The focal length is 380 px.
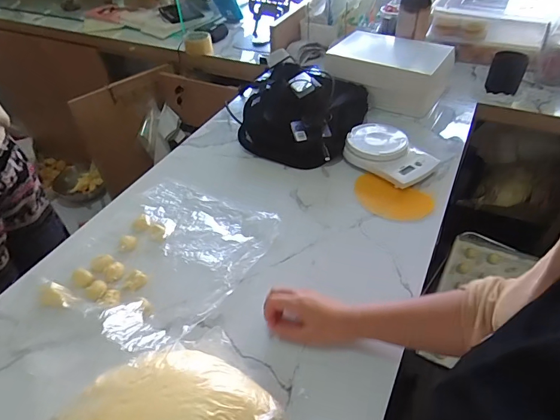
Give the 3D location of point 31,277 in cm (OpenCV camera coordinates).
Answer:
(-39.5, 10.8, 61.7)

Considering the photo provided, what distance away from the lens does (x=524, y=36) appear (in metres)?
1.136

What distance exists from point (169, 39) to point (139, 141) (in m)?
0.393

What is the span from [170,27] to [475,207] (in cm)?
127.0

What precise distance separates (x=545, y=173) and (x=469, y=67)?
483 millimetres

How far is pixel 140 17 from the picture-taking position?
1.556 metres

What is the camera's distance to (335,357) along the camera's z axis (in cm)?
51.2

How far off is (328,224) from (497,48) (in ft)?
2.905

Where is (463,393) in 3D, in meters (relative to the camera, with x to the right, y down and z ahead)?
(0.117, 0.117, 0.242)

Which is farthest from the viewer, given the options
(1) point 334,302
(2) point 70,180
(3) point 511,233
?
(2) point 70,180

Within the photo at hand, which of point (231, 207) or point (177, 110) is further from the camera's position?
point (177, 110)

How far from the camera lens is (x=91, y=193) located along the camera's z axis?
2063 mm

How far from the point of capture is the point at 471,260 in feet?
3.306

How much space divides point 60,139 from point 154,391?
167.3 cm

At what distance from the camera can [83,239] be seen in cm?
68.9

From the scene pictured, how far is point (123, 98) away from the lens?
1.347 meters

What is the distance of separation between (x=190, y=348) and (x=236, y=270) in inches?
5.62

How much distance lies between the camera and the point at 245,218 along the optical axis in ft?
2.363

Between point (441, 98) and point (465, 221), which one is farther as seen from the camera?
point (465, 221)

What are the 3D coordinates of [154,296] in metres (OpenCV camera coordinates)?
(-0.193, 0.134, 0.596)

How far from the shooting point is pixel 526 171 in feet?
4.237

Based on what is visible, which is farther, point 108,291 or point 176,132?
point 176,132

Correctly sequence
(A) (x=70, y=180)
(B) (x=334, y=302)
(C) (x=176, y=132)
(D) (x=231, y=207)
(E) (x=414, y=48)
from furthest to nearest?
(A) (x=70, y=180) > (C) (x=176, y=132) > (E) (x=414, y=48) > (D) (x=231, y=207) > (B) (x=334, y=302)
